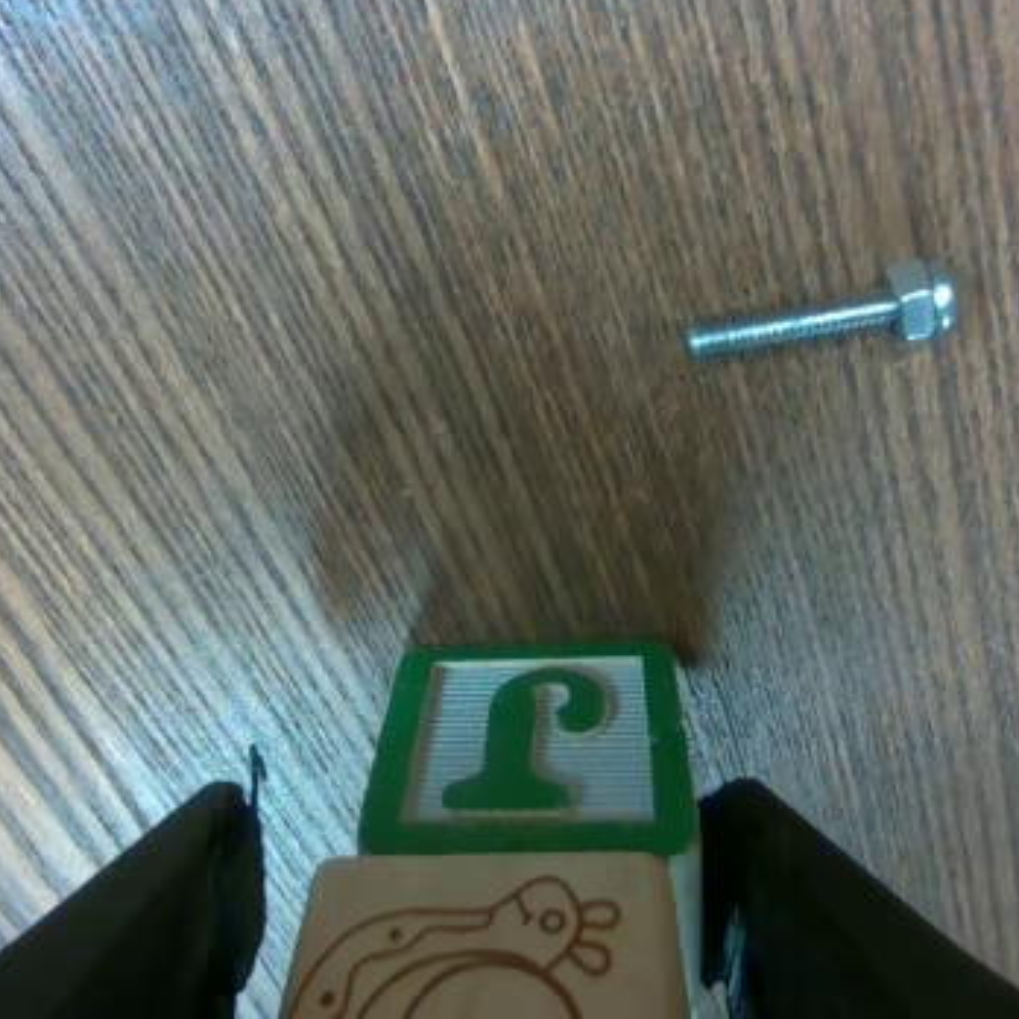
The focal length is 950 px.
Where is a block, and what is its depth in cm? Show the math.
Position in the image: (446, 935)
Edges: (300, 935), (674, 935)
Size in the image = 674 - 300 = 374 px
Actual size ~ 2.9 cm
Distance = focal length * actual size / size in the image = 950 * 2.9 / 374 = 7.4 cm
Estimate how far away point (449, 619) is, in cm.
10.5
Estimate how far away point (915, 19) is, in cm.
7.6
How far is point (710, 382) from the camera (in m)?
0.091
